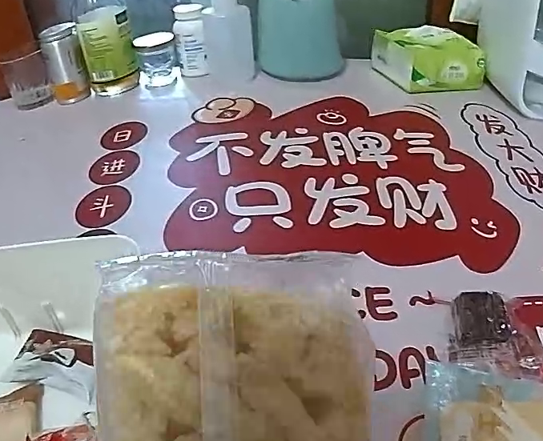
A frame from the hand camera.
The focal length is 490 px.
- the green tissue pack at pixel (427,60) ↔ the spot at pixel (452,188) distance: 0.219m.
- the teal canister at pixel (299,28) ↔ the spot at pixel (334,82) distance: 0.089m.
- the spot at pixel (231,163) ↔ the spot at pixel (60,331) distance: 0.240m.
- the spot at pixel (515,311) ↔ the spot at pixel (464,224) distance: 0.101m.
- foreground pick, the green tissue pack at pixel (427,60) vs the spot at pixel (515,311): The spot at pixel (515,311).
- the spot at pixel (452,188) depth from viewpoint: 0.458m.
